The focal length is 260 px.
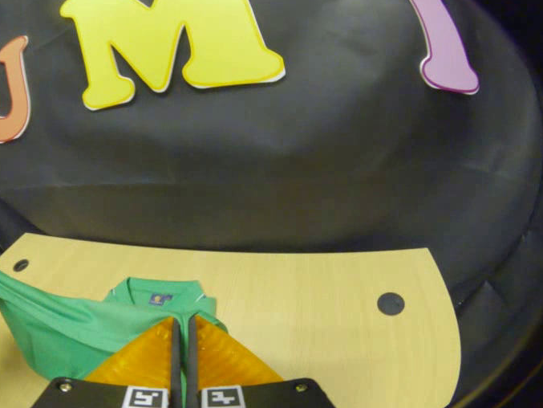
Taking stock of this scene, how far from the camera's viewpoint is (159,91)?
33.1cm

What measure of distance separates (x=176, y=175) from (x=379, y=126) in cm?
34.6

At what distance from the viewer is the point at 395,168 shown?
0.389 meters

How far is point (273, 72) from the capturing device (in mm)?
318

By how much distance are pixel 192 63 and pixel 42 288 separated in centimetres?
57.5

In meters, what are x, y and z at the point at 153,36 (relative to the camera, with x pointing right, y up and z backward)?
(-0.147, 0.296, -0.281)

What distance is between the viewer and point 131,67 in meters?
0.309

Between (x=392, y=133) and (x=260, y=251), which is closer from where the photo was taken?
(x=392, y=133)

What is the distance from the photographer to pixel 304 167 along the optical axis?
0.395 meters

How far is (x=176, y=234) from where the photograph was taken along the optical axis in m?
0.491

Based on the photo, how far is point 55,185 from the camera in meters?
0.417

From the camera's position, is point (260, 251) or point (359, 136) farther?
point (260, 251)

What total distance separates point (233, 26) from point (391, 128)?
0.280 m

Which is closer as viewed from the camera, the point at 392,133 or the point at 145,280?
the point at 392,133

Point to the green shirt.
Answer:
[69, 331]

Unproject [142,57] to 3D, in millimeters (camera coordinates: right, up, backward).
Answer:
(-174, 265, -299)

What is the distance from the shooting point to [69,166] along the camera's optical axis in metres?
0.396

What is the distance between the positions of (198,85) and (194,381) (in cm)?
38.2
